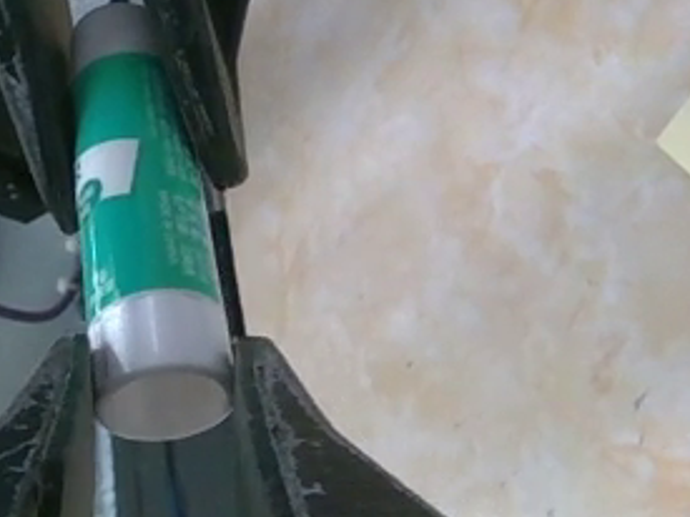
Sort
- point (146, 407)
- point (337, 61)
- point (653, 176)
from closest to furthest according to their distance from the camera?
point (146, 407), point (653, 176), point (337, 61)

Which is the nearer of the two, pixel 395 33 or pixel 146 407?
pixel 146 407

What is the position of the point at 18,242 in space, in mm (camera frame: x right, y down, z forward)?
(-246, -12, 790)

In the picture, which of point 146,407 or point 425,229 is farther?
point 425,229

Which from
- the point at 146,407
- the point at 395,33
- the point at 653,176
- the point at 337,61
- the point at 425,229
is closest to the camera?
the point at 146,407

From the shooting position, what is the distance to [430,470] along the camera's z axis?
39.9cm

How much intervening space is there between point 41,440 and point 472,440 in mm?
299

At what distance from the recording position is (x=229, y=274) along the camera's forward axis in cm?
54.3

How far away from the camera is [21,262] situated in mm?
772

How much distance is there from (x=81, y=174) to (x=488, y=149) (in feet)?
0.912

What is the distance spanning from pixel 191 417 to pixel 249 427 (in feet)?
0.118

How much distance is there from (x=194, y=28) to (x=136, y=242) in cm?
3.6

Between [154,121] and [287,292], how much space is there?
0.340 meters

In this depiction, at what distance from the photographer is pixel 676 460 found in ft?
1.063

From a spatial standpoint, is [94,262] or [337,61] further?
[337,61]

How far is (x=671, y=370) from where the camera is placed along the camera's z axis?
13.14 inches

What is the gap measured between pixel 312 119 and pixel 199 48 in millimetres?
366

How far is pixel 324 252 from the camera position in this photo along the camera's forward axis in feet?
1.604

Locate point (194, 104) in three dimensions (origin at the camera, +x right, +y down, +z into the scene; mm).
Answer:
(-23, -24, 164)

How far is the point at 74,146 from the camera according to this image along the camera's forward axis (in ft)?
0.558

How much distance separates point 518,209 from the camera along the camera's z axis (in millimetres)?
400

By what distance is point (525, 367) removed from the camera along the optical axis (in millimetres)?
378

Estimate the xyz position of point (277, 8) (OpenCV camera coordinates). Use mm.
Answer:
(-38, -136, 586)
